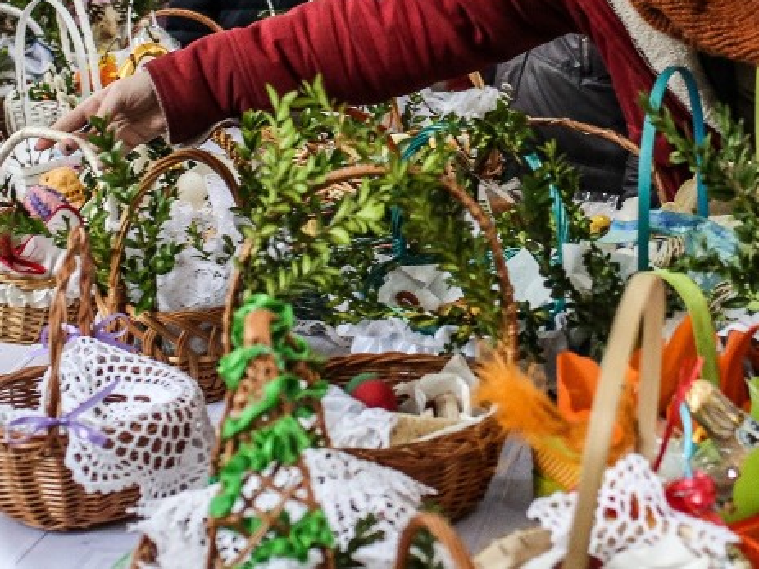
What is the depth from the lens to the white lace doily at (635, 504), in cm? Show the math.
Edges: (531, 563), (745, 563)
Real span across the view ≈ 16.4 cm
Span in pixels = 745 - 531 = 214 px
Focal length ≈ 1590 px
Depth = focal length * real span / span in pixels = 1590 * 16.4 / 214 = 121.9 cm
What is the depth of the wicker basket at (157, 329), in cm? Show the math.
Edges: (200, 147), (182, 371)
Real span across the view ≈ 24.1 cm
Span in pixels = sqrt((200 - 182)^2 + (371 - 147)^2) = 225 px
Depth = focal length * real span / span in pixels = 1590 * 24.1 / 225 = 170.3 cm
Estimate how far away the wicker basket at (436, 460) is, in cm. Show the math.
Edges: (249, 237), (486, 494)
Real span across the view ≈ 31.5 cm
Span in pixels = sqrt((486 - 249)^2 + (494 - 237)^2) = 350 px
Depth = focal length * real span / span in pixels = 1590 * 31.5 / 350 = 143.1 cm
